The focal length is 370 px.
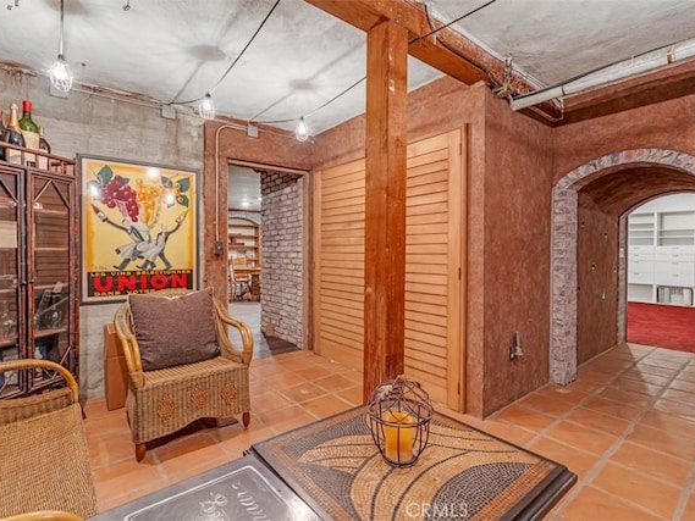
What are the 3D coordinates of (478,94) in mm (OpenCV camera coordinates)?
(916, -1169, 2648)

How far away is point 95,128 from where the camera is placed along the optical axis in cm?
293

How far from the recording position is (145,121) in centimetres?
316

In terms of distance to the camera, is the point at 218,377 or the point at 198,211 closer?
the point at 218,377

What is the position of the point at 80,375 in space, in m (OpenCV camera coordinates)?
(-2.09, 0.90, 2.82)

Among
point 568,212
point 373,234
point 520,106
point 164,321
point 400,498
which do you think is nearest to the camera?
point 400,498

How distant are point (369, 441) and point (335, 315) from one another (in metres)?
2.77

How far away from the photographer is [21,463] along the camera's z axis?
1255mm

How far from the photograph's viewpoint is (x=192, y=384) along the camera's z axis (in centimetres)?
219

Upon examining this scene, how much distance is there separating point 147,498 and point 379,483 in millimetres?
601

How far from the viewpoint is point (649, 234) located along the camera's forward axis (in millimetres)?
8480

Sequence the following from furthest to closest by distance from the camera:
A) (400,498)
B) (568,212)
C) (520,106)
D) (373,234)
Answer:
1. (568,212)
2. (520,106)
3. (373,234)
4. (400,498)

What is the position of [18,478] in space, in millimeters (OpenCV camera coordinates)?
(-1075, 715, 1175)

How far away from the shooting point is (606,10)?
2.13 metres

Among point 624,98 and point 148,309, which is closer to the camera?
point 148,309

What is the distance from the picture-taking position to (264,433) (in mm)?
2423

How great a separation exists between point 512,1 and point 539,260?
2.00 metres

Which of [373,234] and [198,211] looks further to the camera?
[198,211]

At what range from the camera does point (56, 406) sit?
166 cm

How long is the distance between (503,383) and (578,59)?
241 cm

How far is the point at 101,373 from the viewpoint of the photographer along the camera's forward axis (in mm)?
3007

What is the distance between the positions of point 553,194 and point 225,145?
122 inches

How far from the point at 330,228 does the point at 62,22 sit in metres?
2.65
